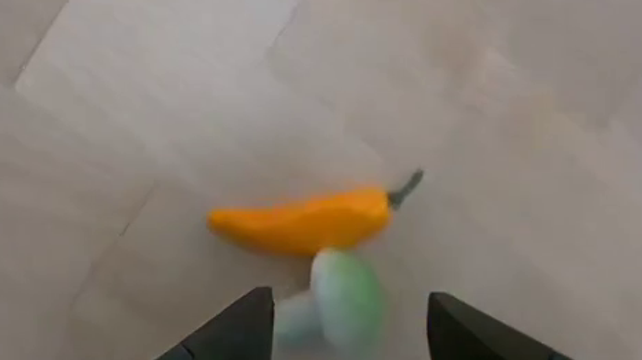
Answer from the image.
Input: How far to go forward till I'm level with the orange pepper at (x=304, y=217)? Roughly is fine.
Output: Approx. 2 cm.
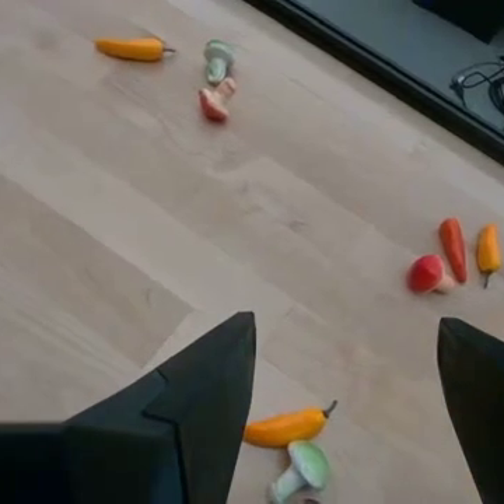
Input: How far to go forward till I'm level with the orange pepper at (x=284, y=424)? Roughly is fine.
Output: Approx. 11 cm.
